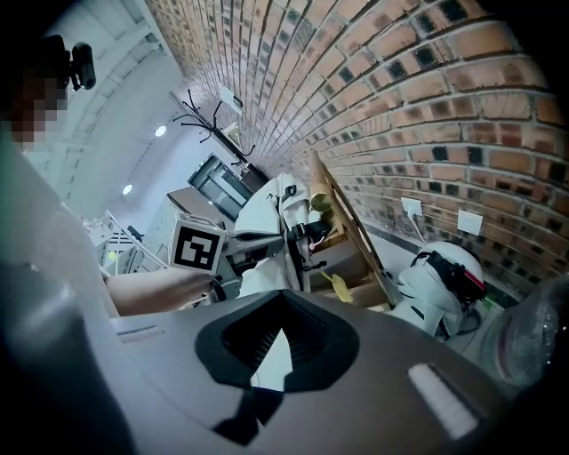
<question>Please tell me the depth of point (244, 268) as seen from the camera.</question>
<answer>Approximately 8.7in</answer>
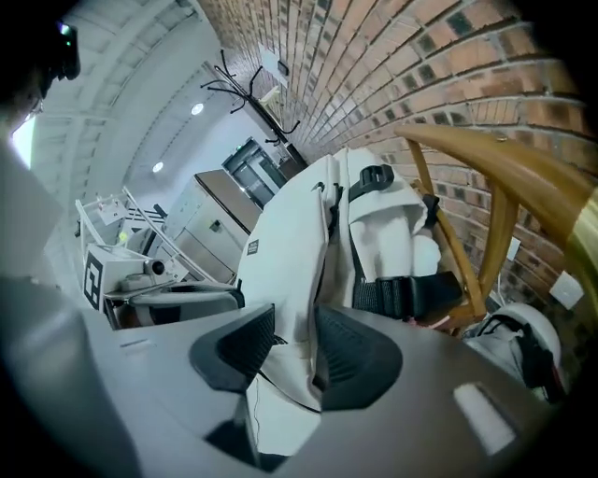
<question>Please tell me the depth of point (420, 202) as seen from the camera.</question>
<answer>Approximately 4.0in</answer>
